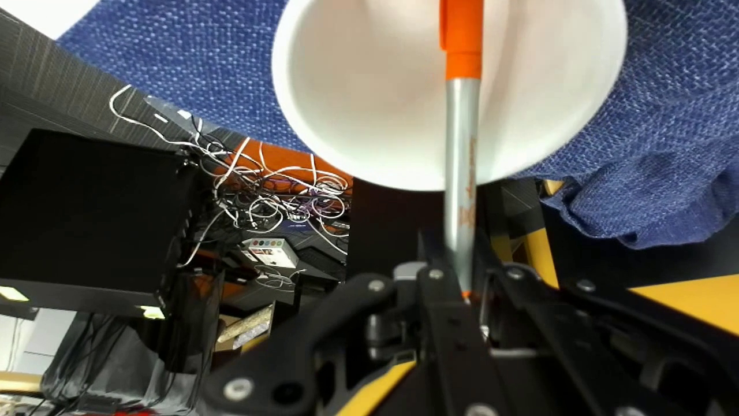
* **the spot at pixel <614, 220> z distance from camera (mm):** 454
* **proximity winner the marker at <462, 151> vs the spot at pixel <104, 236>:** marker at <462, 151>
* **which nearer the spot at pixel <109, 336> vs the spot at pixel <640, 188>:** spot at pixel <640, 188>
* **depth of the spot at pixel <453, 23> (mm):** 126
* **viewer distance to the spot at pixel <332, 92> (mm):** 132
